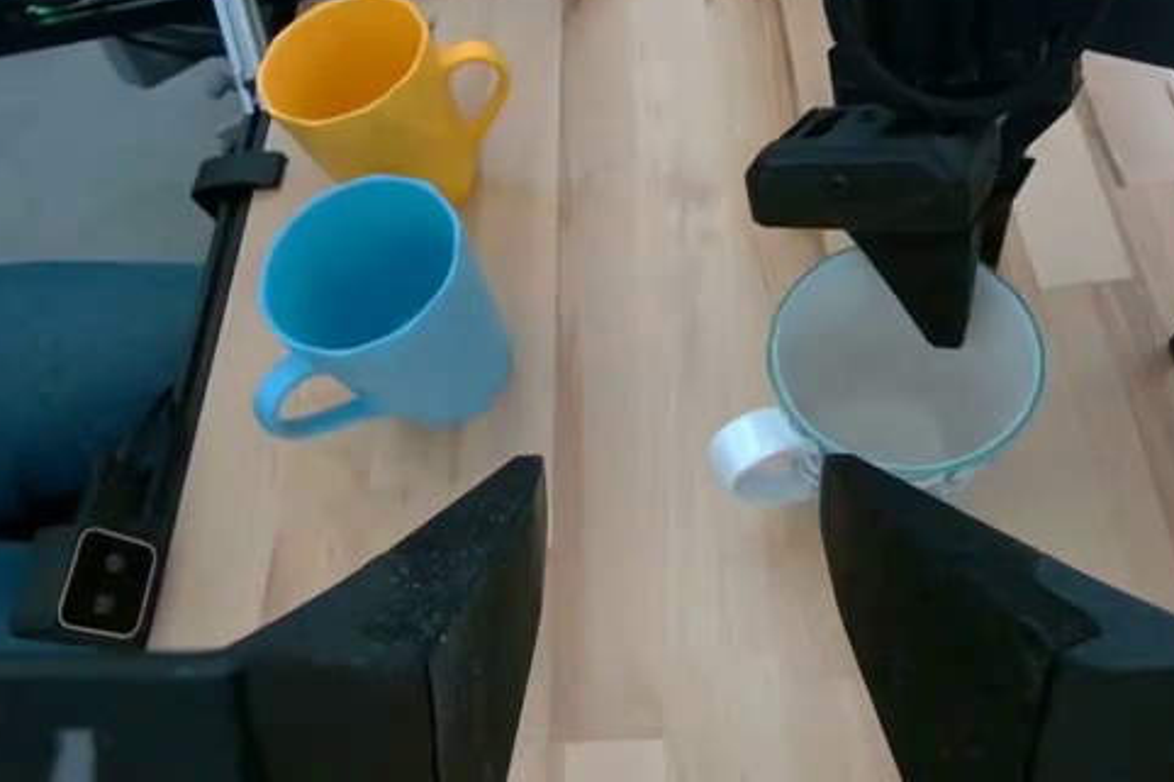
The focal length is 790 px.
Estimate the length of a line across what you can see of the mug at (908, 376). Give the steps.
Actual size ~ 8.5 cm
Edge pixels: (768, 376), (1043, 376)
Size in pixels = 1043 - 768 = 275 px
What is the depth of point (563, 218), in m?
0.438
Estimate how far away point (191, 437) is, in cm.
41.7
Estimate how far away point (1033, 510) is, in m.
0.323
